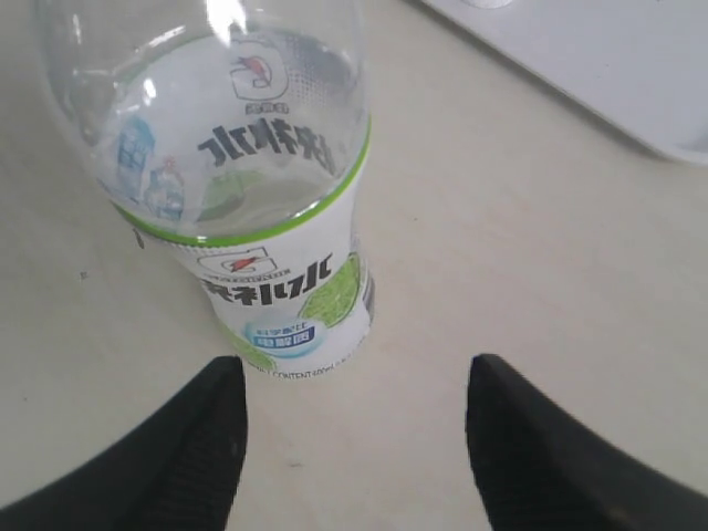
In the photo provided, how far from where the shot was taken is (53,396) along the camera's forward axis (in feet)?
0.826

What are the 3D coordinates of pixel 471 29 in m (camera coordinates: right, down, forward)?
(0.073, -0.130, 0.335)

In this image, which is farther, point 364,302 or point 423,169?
point 423,169

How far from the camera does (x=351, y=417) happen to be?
0.240 metres

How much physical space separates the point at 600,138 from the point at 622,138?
0.037ft

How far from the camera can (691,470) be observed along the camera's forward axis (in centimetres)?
22.1

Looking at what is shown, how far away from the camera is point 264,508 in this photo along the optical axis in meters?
0.226

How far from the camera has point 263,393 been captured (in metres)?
0.247

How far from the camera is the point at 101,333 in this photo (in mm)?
263

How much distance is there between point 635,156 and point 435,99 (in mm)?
111

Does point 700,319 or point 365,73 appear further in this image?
point 365,73

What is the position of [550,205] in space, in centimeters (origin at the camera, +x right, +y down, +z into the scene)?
(10.1, -1.9, 28.0)

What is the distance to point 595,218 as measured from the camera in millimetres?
274

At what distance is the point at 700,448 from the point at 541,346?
2.81 inches

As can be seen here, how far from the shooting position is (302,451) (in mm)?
235

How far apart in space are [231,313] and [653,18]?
311mm

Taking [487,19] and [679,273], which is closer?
[679,273]

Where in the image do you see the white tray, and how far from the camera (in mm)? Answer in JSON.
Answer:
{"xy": [597, 66], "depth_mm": 318}
